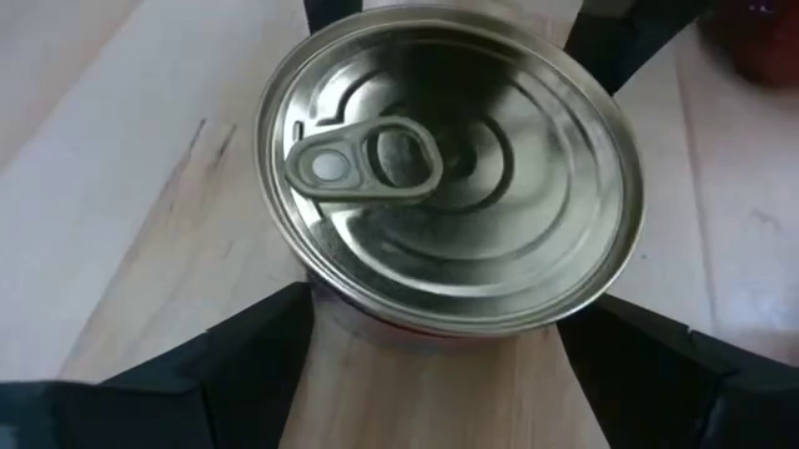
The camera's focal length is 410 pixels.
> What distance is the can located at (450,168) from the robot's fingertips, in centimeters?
3.8 cm
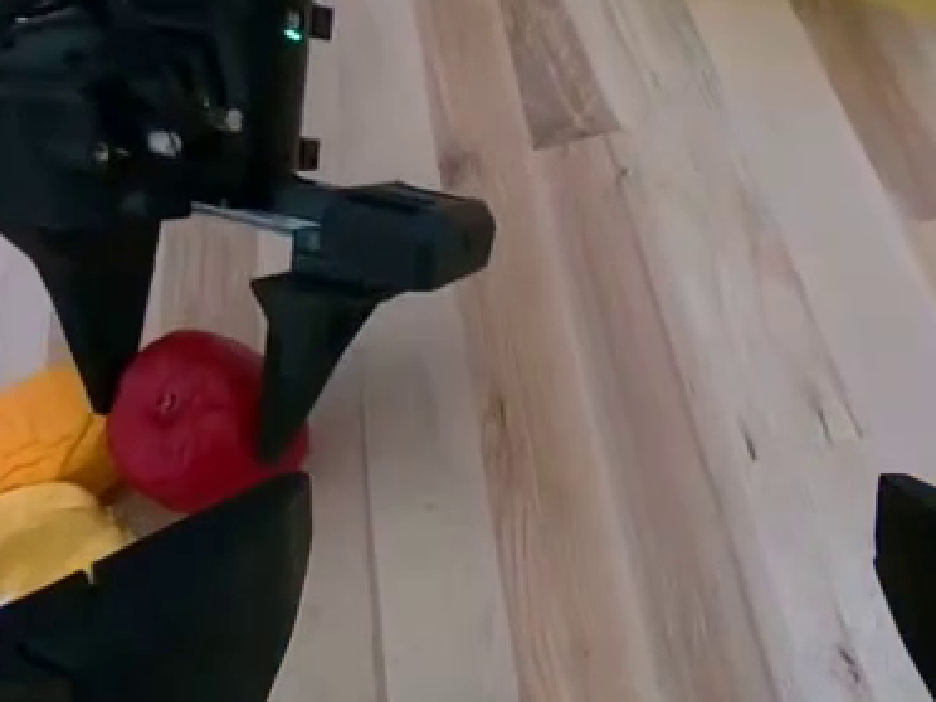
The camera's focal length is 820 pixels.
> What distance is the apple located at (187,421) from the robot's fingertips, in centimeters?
20.2 cm
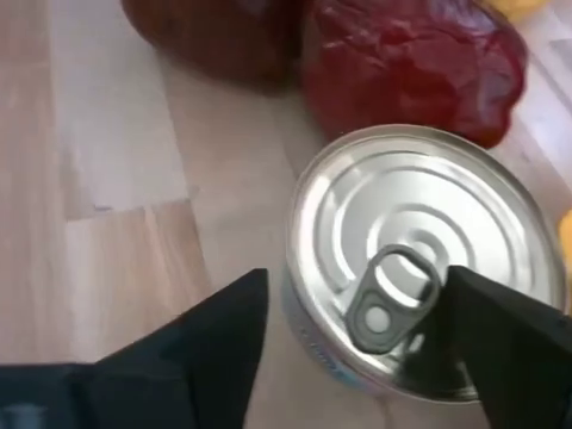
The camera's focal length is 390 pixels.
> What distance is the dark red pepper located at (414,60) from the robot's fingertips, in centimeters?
7.4 cm
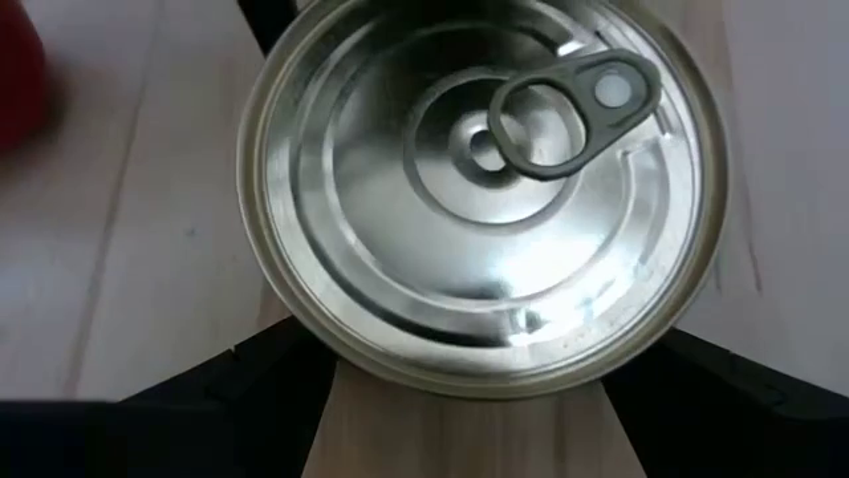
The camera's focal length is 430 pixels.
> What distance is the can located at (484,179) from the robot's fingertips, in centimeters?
4.5 cm
